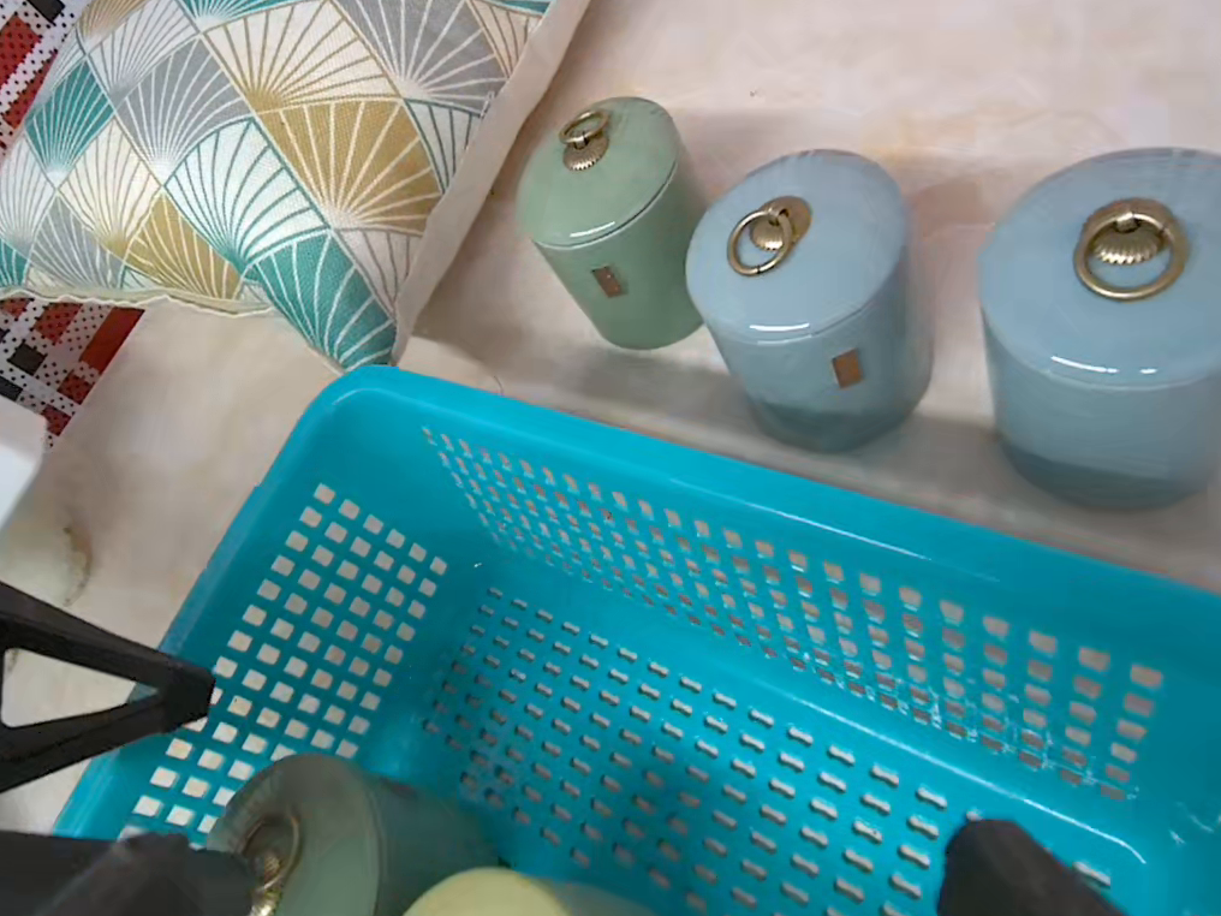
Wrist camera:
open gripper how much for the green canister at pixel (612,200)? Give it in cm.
Close to 7.5 centimeters.
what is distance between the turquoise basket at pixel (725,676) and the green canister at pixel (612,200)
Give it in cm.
Around 19.0 centimeters.
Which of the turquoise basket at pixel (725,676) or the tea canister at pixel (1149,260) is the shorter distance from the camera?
It looks like the tea canister is nearer.
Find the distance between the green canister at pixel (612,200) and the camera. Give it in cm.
I'd estimate 34.9 centimeters.
